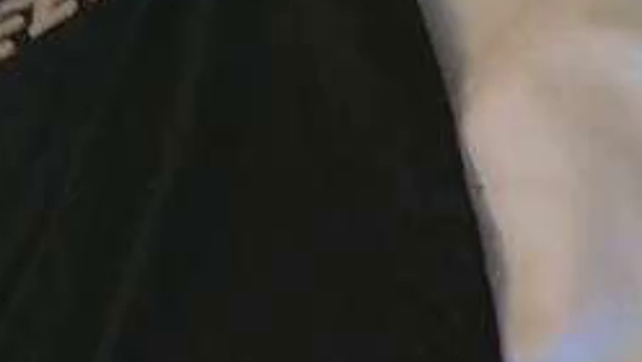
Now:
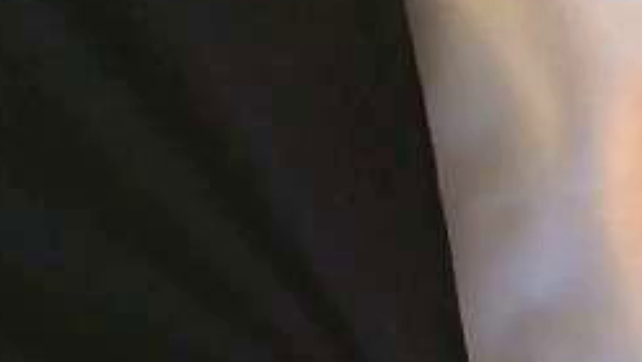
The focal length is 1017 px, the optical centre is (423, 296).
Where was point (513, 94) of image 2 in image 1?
out of view
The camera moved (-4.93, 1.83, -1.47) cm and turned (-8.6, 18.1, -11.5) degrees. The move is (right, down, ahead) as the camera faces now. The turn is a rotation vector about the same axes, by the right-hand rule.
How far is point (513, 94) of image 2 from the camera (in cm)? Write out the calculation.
Same point in image 1: out of view, so can't triangulate
Depth by eye: about 28.4 cm
